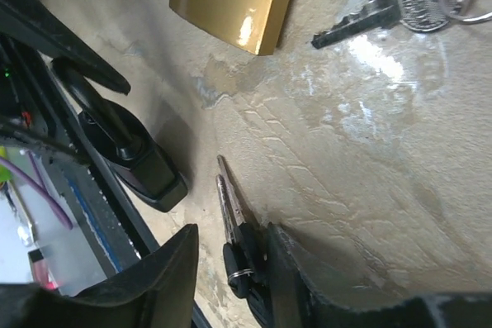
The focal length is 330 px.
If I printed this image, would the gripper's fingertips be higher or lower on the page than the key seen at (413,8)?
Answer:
In the image, the gripper's fingertips appear lower than the key seen at (413,8).
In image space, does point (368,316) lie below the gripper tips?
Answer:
Yes.
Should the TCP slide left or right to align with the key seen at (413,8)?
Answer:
The key seen at (413,8)? right.
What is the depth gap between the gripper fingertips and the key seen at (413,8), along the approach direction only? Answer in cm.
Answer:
Around 0.9 centimeters to go.
